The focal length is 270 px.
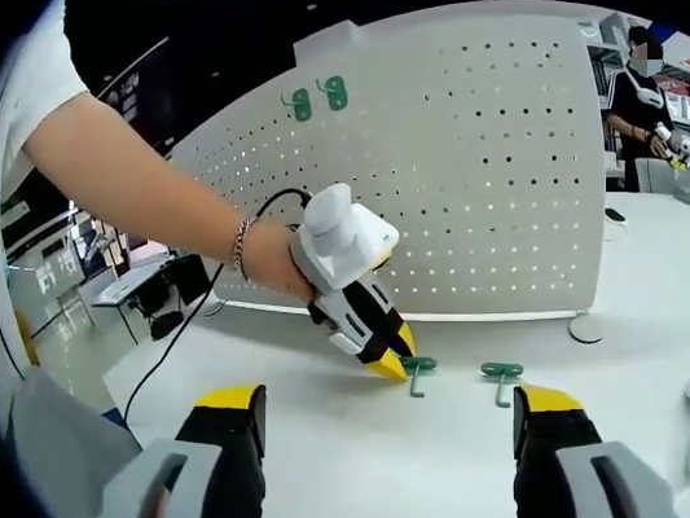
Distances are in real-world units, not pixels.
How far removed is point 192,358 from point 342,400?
12.09 inches

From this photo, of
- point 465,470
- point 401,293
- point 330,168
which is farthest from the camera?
point 401,293

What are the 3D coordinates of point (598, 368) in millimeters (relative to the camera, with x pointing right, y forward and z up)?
(259, 175, -117)

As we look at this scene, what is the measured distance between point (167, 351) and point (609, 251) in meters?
0.903

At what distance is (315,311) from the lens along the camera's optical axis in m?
0.256

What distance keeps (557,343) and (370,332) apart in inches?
8.65

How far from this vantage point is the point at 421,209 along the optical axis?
11.97 inches

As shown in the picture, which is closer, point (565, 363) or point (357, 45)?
point (565, 363)

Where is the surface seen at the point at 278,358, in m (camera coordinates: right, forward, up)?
(-0.098, 0.369, -0.141)

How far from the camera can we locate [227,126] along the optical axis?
38.3 centimetres

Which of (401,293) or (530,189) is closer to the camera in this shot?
(530,189)

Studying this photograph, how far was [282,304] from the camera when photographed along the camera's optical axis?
493 mm

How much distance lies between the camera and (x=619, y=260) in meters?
0.313

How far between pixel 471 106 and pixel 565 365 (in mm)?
295

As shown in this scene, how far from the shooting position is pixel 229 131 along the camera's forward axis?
386mm

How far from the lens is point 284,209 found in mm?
396

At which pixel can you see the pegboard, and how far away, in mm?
(473, 163), 255 mm

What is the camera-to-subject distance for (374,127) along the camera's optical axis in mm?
287
